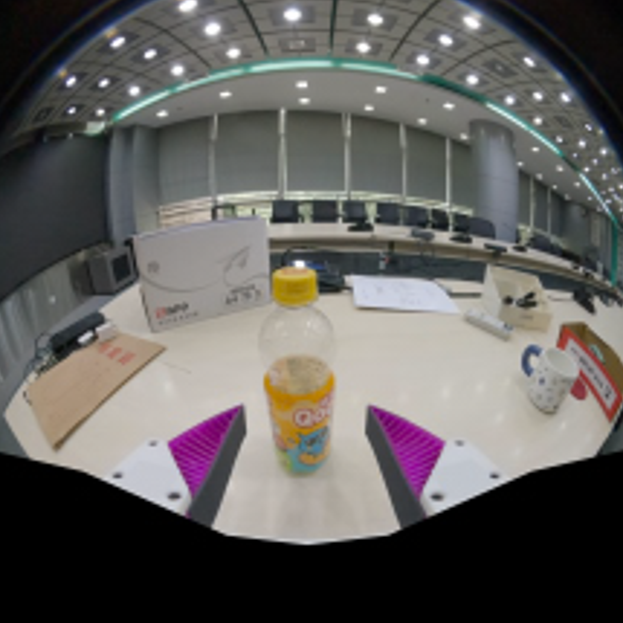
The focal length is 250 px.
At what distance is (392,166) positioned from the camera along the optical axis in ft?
15.685

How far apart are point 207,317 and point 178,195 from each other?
16.683 feet

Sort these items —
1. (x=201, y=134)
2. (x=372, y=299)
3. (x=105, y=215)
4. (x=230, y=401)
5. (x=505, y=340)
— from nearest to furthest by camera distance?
(x=230, y=401), (x=505, y=340), (x=372, y=299), (x=105, y=215), (x=201, y=134)

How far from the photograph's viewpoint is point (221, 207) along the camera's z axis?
4.459 meters

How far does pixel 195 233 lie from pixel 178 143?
529.6 cm

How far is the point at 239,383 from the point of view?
376 mm

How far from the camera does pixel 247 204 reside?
4.673 meters

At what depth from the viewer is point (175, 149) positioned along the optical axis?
381.9 cm

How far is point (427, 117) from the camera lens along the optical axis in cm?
349.6

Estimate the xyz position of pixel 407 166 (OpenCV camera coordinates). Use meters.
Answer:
(2.195, -3.317, 4.799)

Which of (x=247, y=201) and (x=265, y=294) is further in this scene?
(x=247, y=201)

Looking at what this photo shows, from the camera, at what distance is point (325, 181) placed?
4.751 meters

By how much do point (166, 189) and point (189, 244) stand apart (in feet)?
16.973

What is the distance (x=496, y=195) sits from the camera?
10.326 feet

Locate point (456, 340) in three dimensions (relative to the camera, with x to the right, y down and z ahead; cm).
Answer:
(31.3, 6.1, 48.0)

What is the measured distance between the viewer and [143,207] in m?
3.583

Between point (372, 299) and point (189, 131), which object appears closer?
point (372, 299)

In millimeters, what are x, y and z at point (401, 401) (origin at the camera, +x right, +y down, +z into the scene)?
(131, 130, 336)

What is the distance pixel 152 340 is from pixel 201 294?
0.159 metres

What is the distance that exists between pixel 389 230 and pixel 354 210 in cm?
295.1

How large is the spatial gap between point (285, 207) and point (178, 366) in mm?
4464

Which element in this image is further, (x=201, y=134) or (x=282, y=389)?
(x=201, y=134)

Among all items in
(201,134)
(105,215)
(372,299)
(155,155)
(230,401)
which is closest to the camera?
(230,401)
